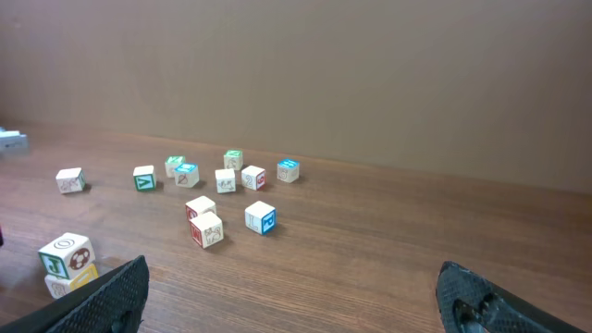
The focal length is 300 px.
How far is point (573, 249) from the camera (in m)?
0.395
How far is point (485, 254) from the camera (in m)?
0.379
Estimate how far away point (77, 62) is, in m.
0.702
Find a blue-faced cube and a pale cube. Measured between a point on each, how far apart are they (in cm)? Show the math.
Blue-faced cube: pixel (260, 212), depth ≈ 39.9 cm
Pale cube: pixel (67, 254), depth ≈ 27.8 cm
Difference across the image ≈ 16.9 cm
Depth difference = 39.9 − 27.8 = 12.1 cm
Distance = √(difference across the image² + depth difference²) = √(16.9² + 12.1²) = 20.8 cm
